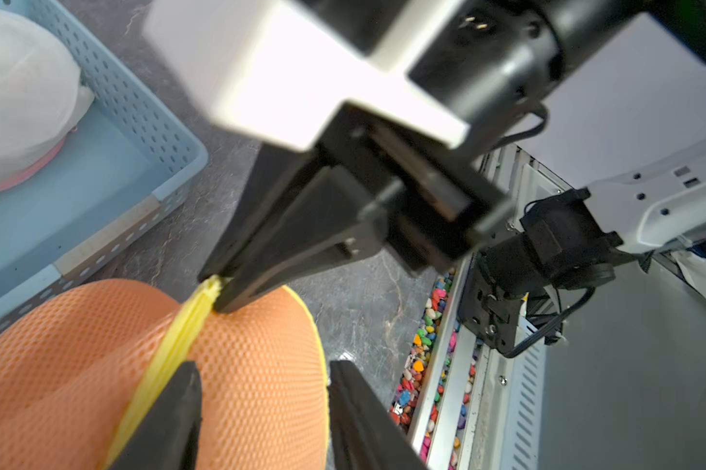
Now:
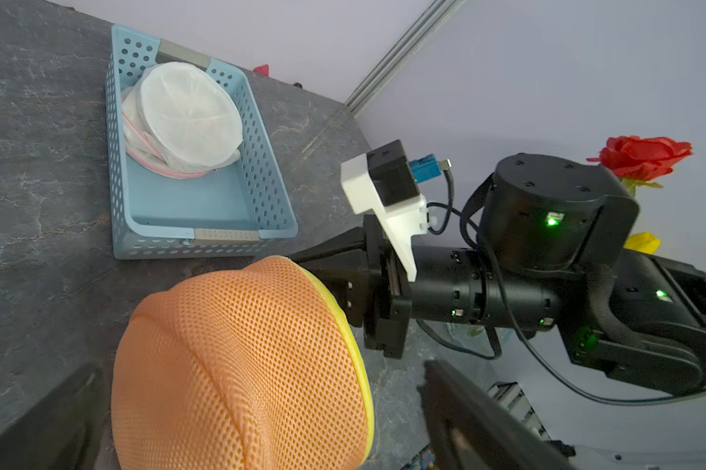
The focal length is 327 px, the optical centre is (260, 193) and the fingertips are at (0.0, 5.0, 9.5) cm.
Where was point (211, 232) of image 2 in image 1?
[83, 247]
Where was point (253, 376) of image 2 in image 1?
out of view
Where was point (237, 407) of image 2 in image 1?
out of view
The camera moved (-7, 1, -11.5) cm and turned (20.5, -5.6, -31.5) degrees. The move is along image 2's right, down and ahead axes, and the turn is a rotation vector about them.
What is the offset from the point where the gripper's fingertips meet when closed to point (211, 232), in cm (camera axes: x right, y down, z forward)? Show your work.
In image 1: (83, 247)
Lens distortion: small
Without the rotation = (83, 247) rotated by (-20.5, 5.6, 31.5) degrees = (77, 267)
Parallax in x = 77 - 211 = -134 px
Pixels from centre = 77 - 260 = -183 px
Depth = (focal length * move right - pixels from centre * move ahead) / parallax = (327 * (-7) - (-183) * (-11.5)) / (-134) = (-2289 - 2104.5) / (-134) = -4393.5 / (-134) = 32.8 cm
Right of the camera ≈ -4.9 cm
Down from the camera ≈ 3.7 cm
From the fingertips = (right, down, depth) - fingertips = (-4.9, 3.7, 32.8) - (0.0, 5.0, 9.5) = (-4.9, -1.3, 23.3) cm
Between the fingers? no
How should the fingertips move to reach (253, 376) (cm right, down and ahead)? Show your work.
In image 1: out of view, so can't triangulate
Estimated depth ≈ 17.5 cm
Right of the camera ≈ -0.4 cm
Down from the camera ≈ 9.2 cm
From the fingertips = (right, down, depth) - fingertips = (-0.4, 9.2, 17.5) - (0.0, 5.0, 9.5) = (-0.4, 4.2, 8.0) cm
Between the fingers? no
